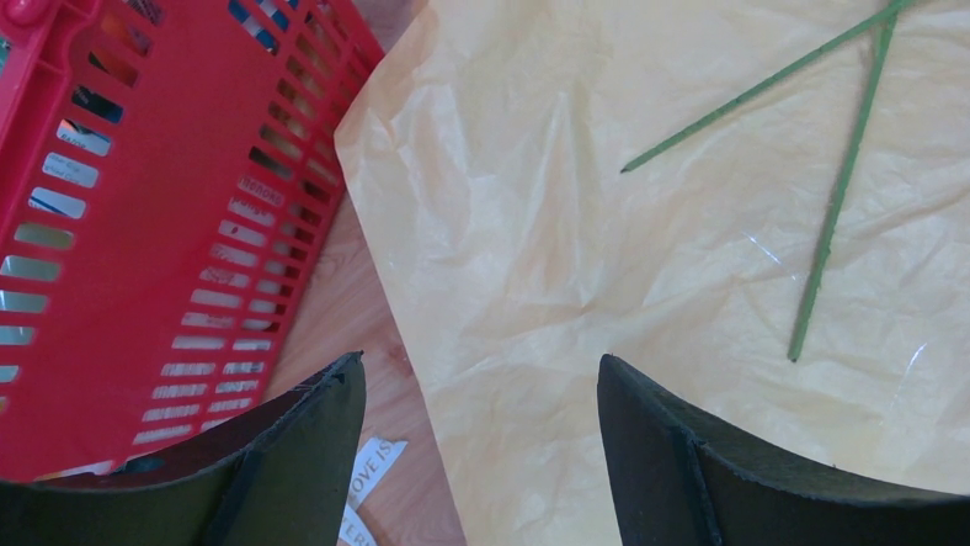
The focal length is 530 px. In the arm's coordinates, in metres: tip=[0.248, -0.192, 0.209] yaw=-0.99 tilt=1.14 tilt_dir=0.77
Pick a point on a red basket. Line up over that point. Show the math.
Red basket: at (128, 292)
Spot straight below the gripper: (598, 391)
Error right in the picture ≈ -0.217 m
Error up in the picture ≈ 0.047 m
Picture right, in the arm's axes = (cos(yaw), sin(yaw)) = (cos(-0.99), sin(-0.99)) = (0.549, -0.836)
Picture up, in the arm's axes = (-sin(yaw), cos(yaw)) = (0.836, 0.549)
Move = error right · picture right + error up · picture up = -0.217 · (0.549, -0.836) + 0.047 · (0.836, 0.549) = (-0.080, 0.207) m
Target = tip + move = (0.248, -0.192) + (-0.080, 0.207) = (0.168, 0.015) m
Length of the move = √((-0.080)² + 0.207²) = 0.222 m
Lined up already (within 0.02 m)? 0.222 ≥ 0.02, so no
